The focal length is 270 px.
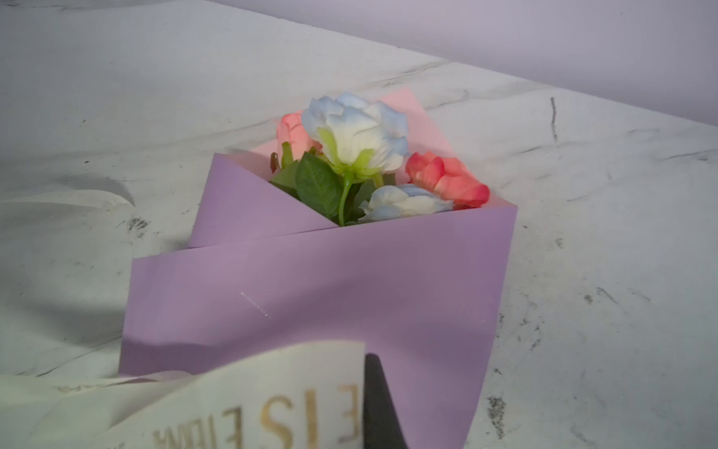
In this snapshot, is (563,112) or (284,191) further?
(563,112)

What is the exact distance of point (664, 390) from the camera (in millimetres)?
248

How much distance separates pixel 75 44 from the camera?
324mm

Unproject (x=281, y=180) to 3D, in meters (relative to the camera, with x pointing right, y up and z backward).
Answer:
(-0.068, 0.036, -0.235)

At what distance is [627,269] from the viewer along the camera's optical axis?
0.937 feet

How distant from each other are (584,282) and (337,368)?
0.307 meters

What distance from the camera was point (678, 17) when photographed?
0.973ft

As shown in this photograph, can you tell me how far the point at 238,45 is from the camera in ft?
1.134

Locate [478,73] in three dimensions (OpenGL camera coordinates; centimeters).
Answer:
(16.4, 19.4, -36.6)

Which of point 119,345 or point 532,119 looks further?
point 532,119

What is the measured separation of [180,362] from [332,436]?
0.186 m

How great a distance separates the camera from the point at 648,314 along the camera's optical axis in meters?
0.271

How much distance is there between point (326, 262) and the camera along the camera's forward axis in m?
0.215

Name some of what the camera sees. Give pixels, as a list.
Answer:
- ribbon (248, 399)
- bouquet (353, 282)

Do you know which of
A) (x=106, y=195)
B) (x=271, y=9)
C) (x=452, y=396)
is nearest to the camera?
(x=452, y=396)

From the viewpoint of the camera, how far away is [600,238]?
0.295 meters

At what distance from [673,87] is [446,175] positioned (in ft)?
1.267

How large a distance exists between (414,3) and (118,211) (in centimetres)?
40.0
